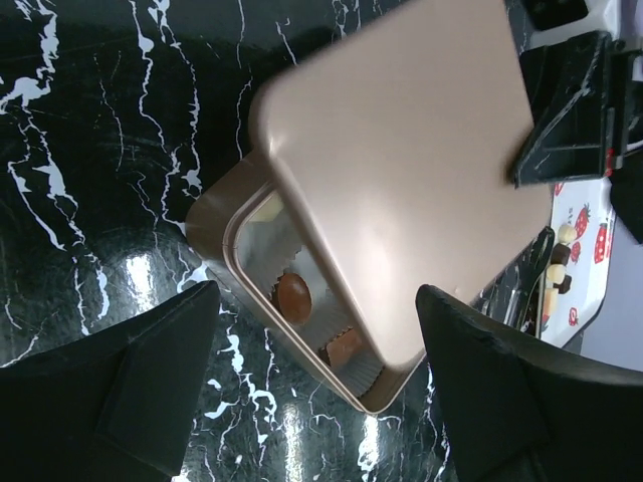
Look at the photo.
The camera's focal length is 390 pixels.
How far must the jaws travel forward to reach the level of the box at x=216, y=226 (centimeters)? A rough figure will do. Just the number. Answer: 5
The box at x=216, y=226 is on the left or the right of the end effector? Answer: left
